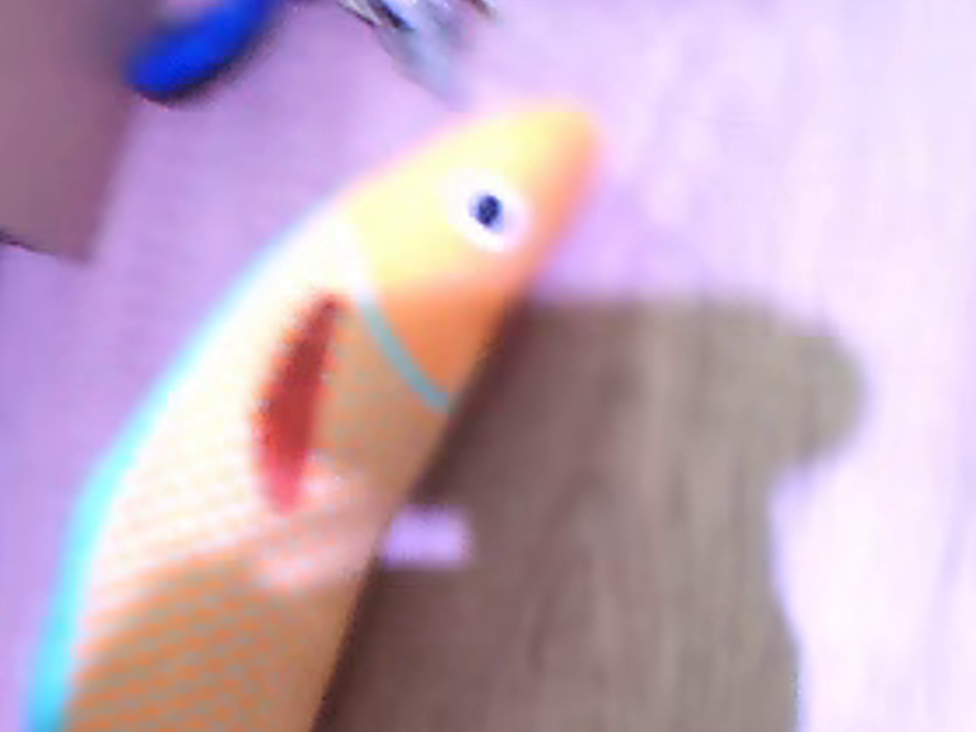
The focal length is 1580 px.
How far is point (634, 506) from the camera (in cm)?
29.0
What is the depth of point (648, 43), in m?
0.296
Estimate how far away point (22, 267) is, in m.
0.343
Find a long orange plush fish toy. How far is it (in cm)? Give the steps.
Location: (229, 523)
Endpoints: (90, 485), (350, 607)
Size in pixels = √((350 - 90)² + (607 - 485)²) = 287 px
Actual size ≈ 5.0 cm
Distance from the camera = focal length · actual size / size in pixels = 1580 · 5.0 / 287 = 27.5 cm
